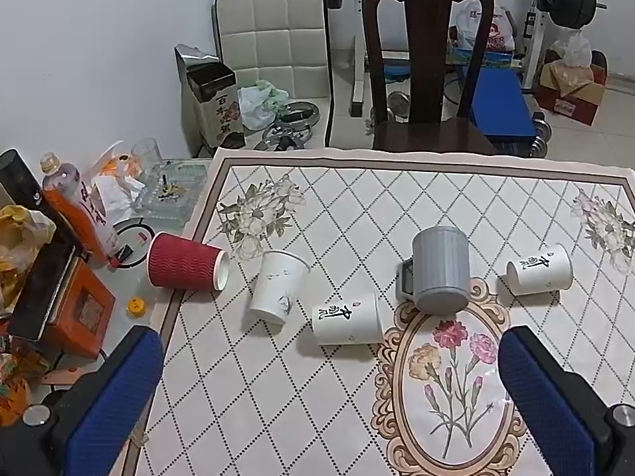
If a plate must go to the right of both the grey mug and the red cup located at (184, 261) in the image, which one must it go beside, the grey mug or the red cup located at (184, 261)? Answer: the grey mug
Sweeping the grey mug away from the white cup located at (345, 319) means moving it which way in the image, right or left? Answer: right
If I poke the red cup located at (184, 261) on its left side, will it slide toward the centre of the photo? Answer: yes
